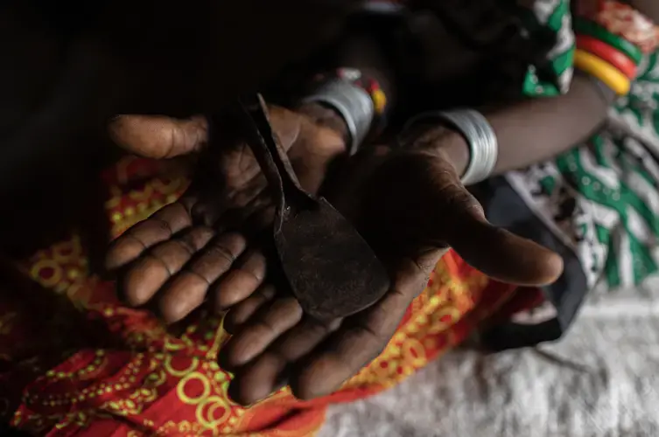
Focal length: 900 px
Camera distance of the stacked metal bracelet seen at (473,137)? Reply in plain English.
From where the picture was taken, the stacked metal bracelet seen at (473,137) is about 0.699 metres away.

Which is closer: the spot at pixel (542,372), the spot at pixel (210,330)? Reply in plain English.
Of the spot at pixel (542,372) and the spot at pixel (210,330), the lower depth value goes to the spot at pixel (210,330).

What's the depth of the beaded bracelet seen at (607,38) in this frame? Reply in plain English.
Relative to the camera, the beaded bracelet seen at (607,38) sits at a depth of 0.766 metres.

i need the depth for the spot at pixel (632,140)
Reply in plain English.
From the viewpoint of this photo, the spot at pixel (632,140) is 0.790 metres away.

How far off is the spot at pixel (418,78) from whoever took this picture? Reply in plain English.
The z-distance from the camera to the spot at pixel (418,78) is 0.843 metres.

